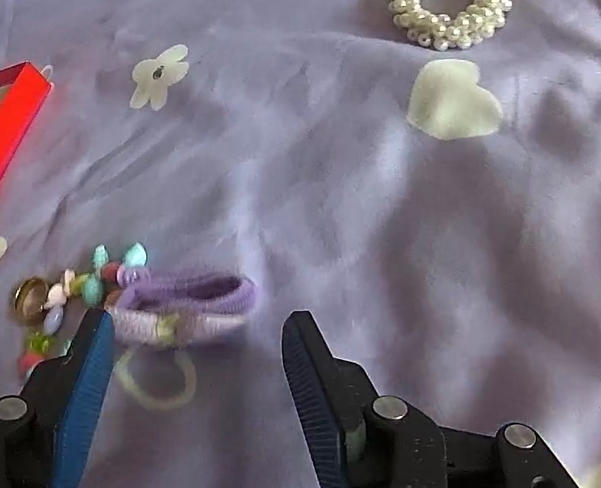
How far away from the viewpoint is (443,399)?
113 mm

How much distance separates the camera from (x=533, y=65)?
0.157 meters

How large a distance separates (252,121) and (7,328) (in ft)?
0.480

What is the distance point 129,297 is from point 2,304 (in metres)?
0.093

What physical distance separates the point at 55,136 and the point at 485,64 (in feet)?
0.767

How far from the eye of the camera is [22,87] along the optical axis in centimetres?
25.3

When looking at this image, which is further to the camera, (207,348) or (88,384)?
(207,348)

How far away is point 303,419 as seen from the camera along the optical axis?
0.322 ft

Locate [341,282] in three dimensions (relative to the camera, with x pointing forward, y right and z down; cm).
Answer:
(14.6, 1.3, 1.2)

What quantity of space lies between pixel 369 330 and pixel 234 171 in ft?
0.280

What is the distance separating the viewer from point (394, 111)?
0.551 feet

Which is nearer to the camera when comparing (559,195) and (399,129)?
(559,195)

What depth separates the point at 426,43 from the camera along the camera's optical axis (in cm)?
17.6

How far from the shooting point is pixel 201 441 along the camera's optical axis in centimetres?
12.6

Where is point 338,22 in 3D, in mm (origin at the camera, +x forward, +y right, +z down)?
(197, 21, -101)

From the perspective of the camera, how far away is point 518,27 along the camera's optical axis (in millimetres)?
164

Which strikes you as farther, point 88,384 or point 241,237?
point 241,237

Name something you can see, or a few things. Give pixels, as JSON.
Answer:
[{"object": "purple hair tie", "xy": [184, 306]}]
